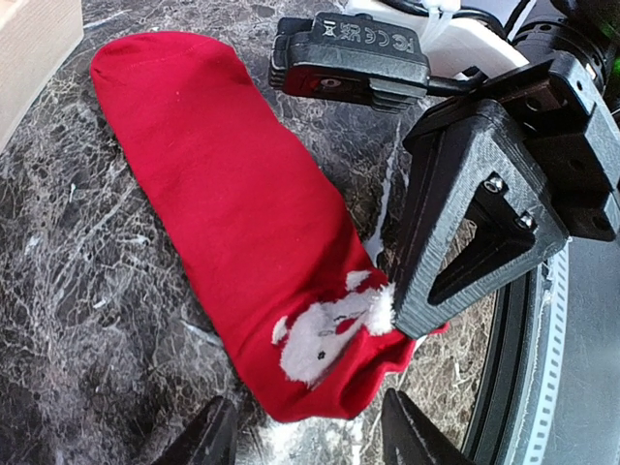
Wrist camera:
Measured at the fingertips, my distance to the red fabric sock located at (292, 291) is 57 millimetres.
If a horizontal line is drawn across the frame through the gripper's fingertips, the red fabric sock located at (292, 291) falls above it.
